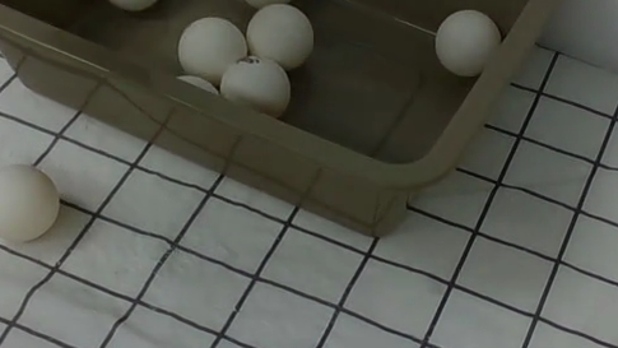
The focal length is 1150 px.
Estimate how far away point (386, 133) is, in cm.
67.8
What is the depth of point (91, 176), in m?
0.642
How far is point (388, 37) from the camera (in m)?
0.728
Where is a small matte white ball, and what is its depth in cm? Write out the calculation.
Location: (17, 188)
Opposite edges: (19, 166), (19, 241)
Size in pixels = 241 - 166 = 75 px
Physical size: about 3.9 cm
Distance = focal length * physical size / size in pixels = 1150 * 3.9 / 75 = 59.8 cm
